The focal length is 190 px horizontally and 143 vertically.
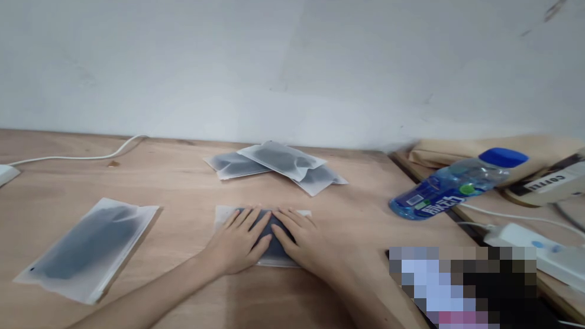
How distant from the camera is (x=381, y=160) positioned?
66.8 cm

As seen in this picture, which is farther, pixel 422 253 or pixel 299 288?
pixel 422 253

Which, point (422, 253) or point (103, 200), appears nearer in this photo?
point (103, 200)

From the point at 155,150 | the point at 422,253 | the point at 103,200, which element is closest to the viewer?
the point at 103,200

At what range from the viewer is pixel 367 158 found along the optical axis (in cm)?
65.7

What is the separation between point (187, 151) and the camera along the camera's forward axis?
0.496 m

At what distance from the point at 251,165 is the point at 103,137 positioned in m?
0.488

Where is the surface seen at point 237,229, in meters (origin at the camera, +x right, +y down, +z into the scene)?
(-0.089, 0.146, 0.301)

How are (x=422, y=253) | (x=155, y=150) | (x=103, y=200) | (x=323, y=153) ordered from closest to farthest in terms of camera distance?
(x=103, y=200) → (x=422, y=253) → (x=155, y=150) → (x=323, y=153)

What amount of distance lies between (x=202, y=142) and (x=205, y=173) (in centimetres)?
18.9

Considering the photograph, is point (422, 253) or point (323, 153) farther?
point (323, 153)

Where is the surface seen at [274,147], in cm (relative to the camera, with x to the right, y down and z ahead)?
(-4.8, -5.7, 49.4)

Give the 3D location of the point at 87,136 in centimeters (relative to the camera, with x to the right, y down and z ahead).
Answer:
(-61.8, -12.3, 43.0)

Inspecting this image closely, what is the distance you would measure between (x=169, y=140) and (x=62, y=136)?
32.6 cm

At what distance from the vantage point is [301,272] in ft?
1.013

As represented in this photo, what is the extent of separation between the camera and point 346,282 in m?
0.267

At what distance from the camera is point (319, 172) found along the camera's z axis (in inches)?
19.04

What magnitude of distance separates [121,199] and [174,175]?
0.137 m

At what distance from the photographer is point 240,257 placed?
267mm

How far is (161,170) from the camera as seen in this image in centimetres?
40.9

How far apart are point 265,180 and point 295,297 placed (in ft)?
0.941

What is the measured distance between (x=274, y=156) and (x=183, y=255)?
1.086 feet

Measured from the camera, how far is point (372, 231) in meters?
0.420
